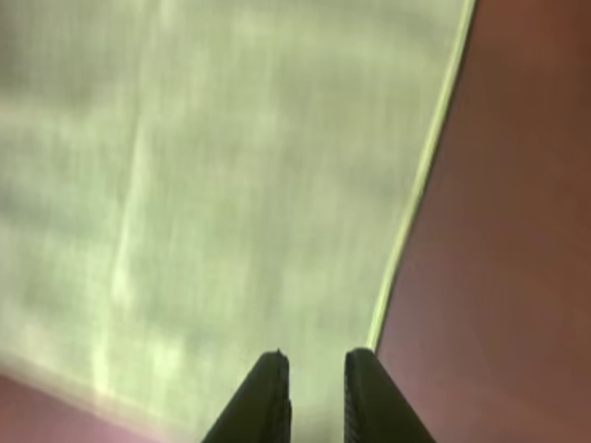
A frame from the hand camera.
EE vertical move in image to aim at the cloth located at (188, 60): Up
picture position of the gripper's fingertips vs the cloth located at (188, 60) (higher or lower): Lower
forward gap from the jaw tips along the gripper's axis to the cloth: 205 mm
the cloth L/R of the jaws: Left
